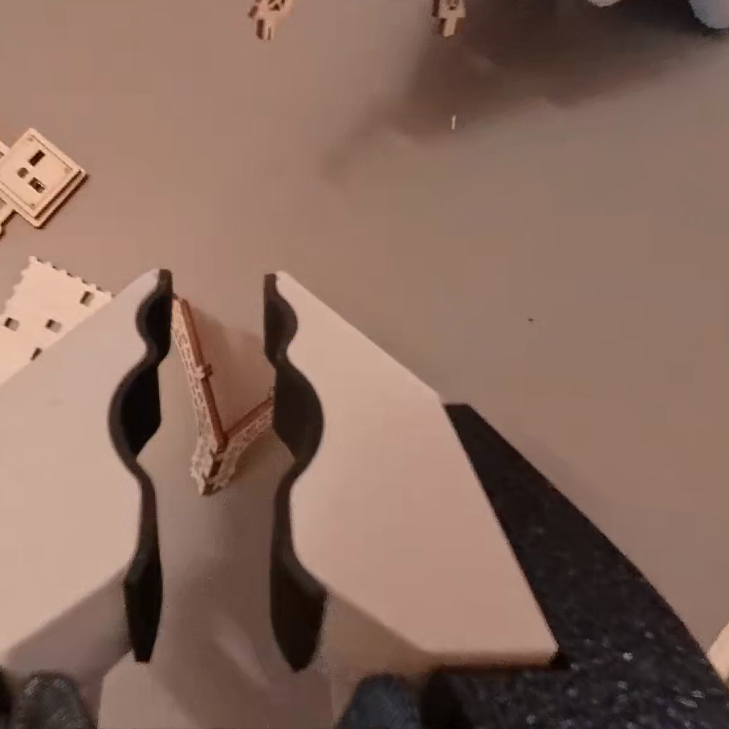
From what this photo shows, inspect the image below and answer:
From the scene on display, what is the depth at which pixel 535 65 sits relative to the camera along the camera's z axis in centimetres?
24.1

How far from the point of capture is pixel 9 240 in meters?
0.19

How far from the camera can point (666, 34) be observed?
0.25m

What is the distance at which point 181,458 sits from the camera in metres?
0.20

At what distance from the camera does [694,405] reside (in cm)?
24.0

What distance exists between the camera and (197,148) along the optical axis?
21.1 cm

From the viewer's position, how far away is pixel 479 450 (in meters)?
0.09

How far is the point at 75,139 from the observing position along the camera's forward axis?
0.20m

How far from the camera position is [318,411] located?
0.10 metres
